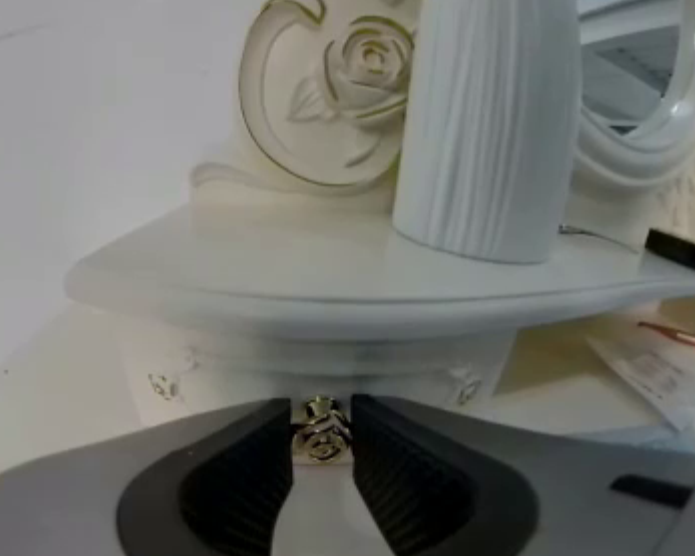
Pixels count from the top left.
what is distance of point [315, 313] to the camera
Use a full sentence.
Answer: In this image, the depth of point [315, 313] is roughly 0.085 m.
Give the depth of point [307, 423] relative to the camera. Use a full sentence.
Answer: Point [307, 423] appears at a camera distance of 0.107 m.
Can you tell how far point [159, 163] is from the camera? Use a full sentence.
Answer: The depth of point [159, 163] is 0.171 m.
